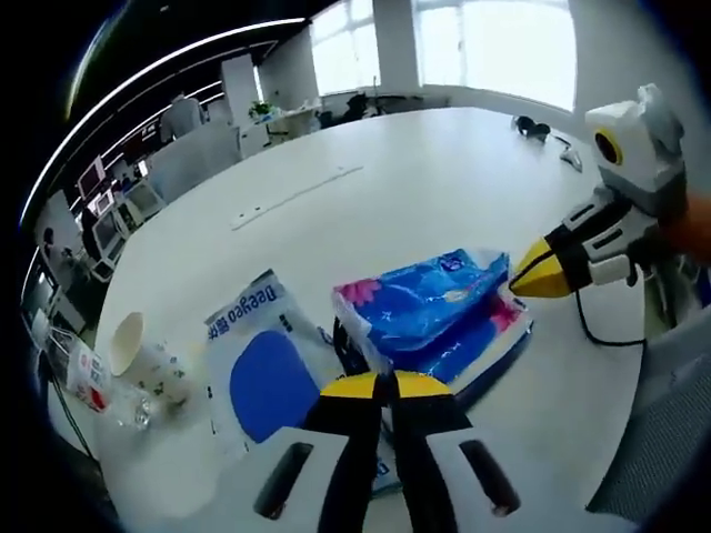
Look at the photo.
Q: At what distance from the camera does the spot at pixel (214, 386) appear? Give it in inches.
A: 6.1
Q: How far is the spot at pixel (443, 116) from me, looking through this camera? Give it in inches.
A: 37.0
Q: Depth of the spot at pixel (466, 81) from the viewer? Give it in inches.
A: 65.6
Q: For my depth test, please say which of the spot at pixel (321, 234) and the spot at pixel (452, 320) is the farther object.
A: spot at pixel (321, 234)
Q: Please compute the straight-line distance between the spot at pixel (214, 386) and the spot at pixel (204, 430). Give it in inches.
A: 1.8
